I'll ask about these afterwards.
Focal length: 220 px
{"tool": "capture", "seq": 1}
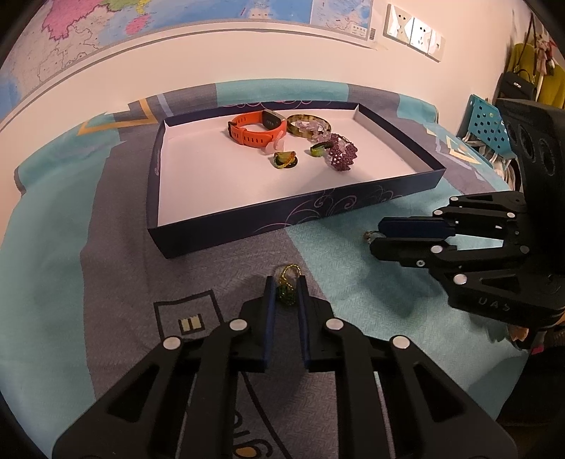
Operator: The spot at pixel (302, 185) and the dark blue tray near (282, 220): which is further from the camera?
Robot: The spot at pixel (302, 185).
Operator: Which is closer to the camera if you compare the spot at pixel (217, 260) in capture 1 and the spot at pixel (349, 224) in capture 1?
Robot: The closer one is the spot at pixel (217, 260) in capture 1.
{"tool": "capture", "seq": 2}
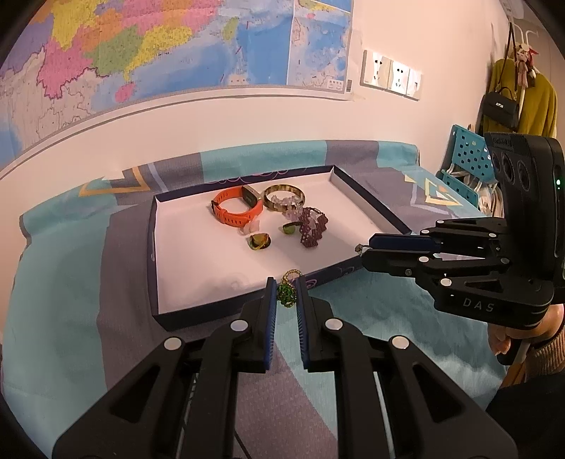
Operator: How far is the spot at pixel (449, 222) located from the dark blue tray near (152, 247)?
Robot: Close to 292 mm.
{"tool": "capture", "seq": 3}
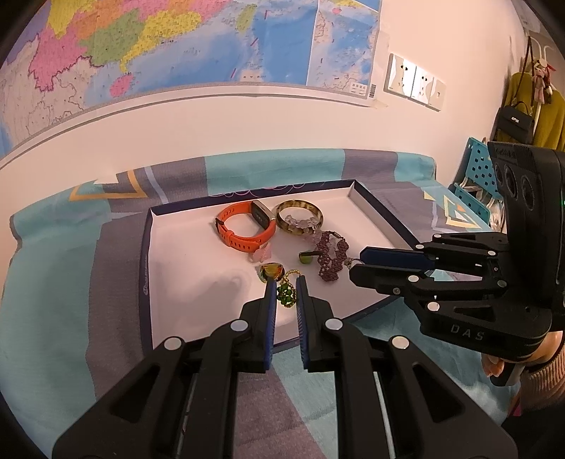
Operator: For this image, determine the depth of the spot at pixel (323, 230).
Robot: Around 270 mm.
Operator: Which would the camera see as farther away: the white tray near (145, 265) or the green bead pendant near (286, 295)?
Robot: The white tray is the more distant one.
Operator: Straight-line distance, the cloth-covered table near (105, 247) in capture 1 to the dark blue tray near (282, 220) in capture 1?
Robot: Somewhere around 144 mm.
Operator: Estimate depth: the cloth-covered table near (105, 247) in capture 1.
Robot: 129 mm or so.
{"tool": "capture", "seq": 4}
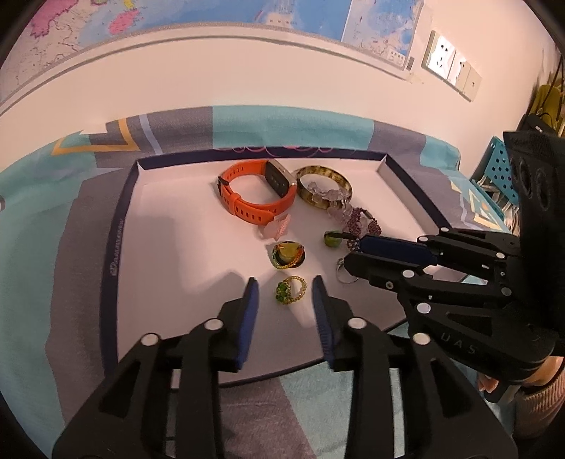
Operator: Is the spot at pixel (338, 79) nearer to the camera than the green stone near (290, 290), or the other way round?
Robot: I'd say the green stone near (290, 290).
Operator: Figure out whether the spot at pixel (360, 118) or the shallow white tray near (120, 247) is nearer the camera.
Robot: That would be the shallow white tray near (120, 247).
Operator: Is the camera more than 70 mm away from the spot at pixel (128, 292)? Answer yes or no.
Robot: Yes
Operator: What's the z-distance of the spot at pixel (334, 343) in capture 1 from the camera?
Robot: About 72 mm.
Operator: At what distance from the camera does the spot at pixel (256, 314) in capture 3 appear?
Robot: I'd say 90 mm.
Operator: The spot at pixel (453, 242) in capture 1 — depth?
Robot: The depth is 167 mm.
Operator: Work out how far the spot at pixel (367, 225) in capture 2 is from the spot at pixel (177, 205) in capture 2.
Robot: Estimated: 271 mm.
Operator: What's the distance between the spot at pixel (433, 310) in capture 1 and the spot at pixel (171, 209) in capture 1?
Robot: That's roughly 218 mm.
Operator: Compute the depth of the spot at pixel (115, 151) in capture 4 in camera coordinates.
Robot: I'd estimate 203 mm.
